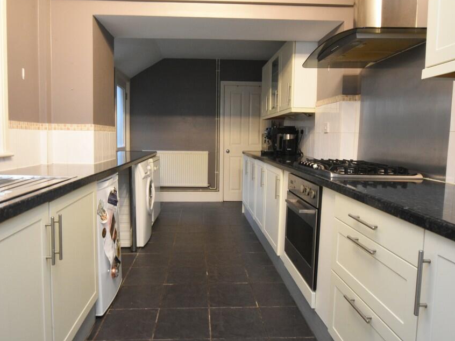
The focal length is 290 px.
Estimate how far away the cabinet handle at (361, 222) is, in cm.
108.7
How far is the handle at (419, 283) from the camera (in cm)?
85.3
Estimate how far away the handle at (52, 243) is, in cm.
115.7
